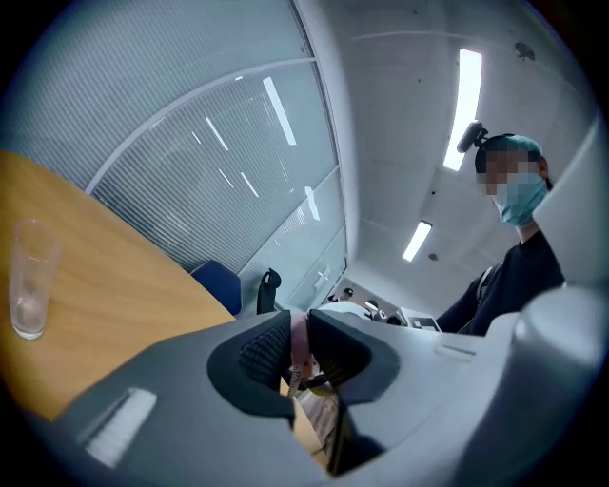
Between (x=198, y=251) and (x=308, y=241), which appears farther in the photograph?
(x=308, y=241)

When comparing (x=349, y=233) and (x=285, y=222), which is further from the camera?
(x=349, y=233)

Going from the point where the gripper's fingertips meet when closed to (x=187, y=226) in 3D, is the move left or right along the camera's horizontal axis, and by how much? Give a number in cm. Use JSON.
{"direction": "left", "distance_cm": 67.7}

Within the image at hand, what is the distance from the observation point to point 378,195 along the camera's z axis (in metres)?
2.66

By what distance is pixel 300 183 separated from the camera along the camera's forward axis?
1.25 metres

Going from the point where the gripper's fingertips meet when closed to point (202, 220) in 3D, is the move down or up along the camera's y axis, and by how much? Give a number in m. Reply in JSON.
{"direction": "up", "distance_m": 0.179}

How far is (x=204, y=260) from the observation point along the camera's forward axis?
2.816ft

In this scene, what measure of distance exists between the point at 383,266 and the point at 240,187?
13.847 ft

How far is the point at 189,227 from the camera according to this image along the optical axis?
723mm

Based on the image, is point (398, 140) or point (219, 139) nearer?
point (219, 139)

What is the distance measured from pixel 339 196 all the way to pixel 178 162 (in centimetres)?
178.0

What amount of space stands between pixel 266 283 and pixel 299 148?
3.852ft

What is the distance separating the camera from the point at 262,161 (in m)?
0.90

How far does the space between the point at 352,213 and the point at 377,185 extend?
31.16 inches

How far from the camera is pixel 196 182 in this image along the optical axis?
0.66m

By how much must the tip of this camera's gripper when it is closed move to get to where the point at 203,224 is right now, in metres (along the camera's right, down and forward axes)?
(-0.614, -0.157, 0.667)

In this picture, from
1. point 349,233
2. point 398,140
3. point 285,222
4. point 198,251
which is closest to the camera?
point 198,251

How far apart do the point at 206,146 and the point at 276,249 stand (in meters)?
1.01

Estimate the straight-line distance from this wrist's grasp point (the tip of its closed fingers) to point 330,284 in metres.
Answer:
3.47

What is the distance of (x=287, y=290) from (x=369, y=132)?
2626 millimetres

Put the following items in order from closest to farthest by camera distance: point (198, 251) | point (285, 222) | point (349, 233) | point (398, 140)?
point (198, 251) → point (285, 222) → point (398, 140) → point (349, 233)

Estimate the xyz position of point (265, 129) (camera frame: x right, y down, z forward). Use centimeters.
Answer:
(-24.0, -74.1, 80.1)

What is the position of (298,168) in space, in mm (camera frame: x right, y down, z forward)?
(-33, -623, 1162)

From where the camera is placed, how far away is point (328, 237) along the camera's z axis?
7.076 feet

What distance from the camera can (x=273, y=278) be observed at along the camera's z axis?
1.25 m

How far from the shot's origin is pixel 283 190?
1142mm

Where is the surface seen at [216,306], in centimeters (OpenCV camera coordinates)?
(-37.2, 28.8, 53.9)
